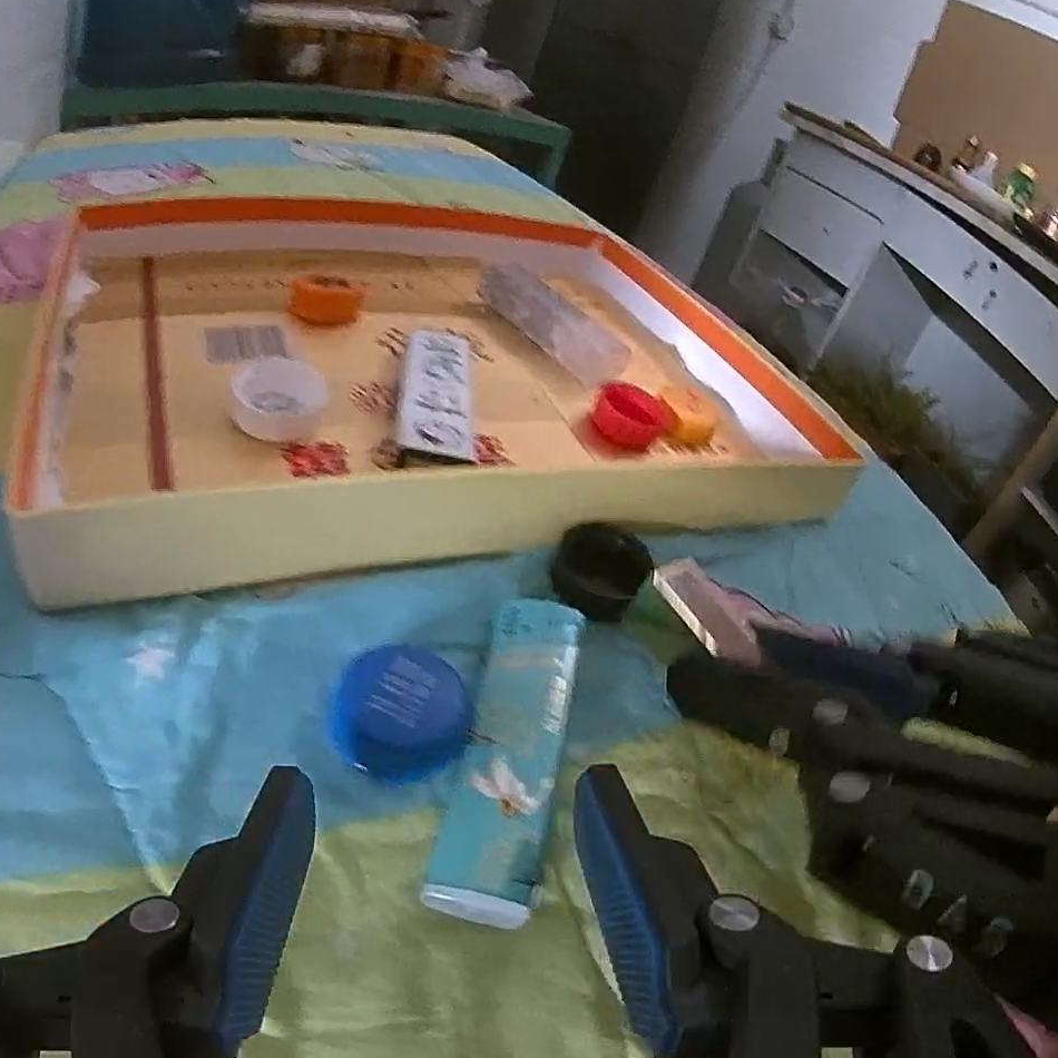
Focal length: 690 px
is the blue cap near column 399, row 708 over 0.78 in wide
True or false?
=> True.
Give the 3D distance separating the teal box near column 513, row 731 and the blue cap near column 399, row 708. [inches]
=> 1.0 in.
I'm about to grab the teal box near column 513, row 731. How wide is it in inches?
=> 0.8 in.
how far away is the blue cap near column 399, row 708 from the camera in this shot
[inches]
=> 5.6 in.
